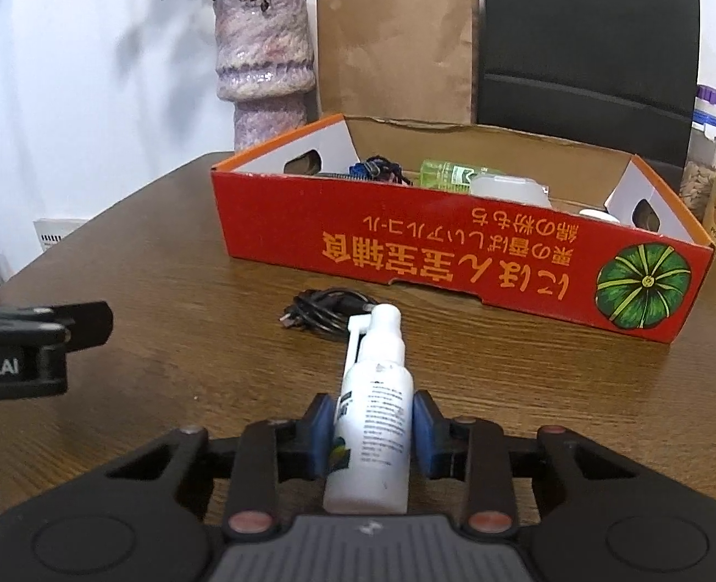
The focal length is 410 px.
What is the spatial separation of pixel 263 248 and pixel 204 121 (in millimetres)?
481

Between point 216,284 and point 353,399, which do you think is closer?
point 353,399

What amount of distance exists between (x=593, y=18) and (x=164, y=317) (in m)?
0.487

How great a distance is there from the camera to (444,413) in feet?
0.581

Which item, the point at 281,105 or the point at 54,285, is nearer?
the point at 54,285

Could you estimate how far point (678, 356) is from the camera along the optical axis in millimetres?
192

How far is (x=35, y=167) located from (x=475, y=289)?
45.88 inches

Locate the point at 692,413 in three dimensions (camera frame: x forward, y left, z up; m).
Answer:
(0.156, -0.179, -0.064)

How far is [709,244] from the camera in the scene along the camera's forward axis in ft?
0.541

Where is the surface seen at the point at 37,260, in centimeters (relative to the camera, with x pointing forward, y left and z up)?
(34.1, 34.9, 3.7)

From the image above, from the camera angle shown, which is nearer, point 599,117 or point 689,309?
point 689,309

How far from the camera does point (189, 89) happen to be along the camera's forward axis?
23.86 inches

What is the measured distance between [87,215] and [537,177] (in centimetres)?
98.6

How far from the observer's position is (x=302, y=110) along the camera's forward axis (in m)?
0.518

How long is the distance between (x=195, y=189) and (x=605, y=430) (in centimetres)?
47.5

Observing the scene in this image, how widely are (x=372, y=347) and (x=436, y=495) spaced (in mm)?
63

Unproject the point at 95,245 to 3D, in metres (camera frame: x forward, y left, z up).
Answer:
(0.354, 0.268, 0.049)

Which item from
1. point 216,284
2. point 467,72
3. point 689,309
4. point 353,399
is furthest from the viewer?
point 467,72

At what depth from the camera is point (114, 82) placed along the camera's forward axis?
63.0 centimetres

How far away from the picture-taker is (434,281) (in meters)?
0.246

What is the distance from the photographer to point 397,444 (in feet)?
0.399

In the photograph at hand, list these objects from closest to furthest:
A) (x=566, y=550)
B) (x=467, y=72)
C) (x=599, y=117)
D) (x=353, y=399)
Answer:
(x=566, y=550) < (x=353, y=399) < (x=599, y=117) < (x=467, y=72)

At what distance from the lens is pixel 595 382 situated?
18.3 cm
